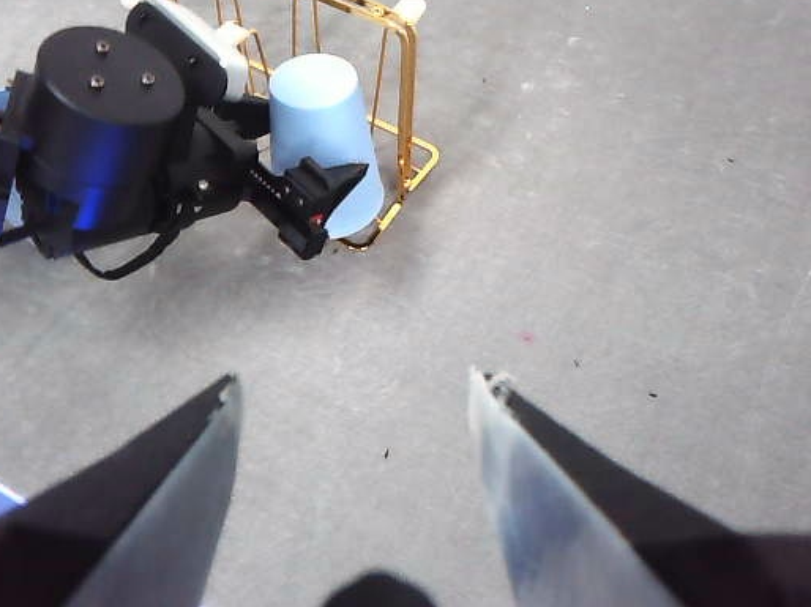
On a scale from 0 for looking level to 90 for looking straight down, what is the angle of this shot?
59 deg
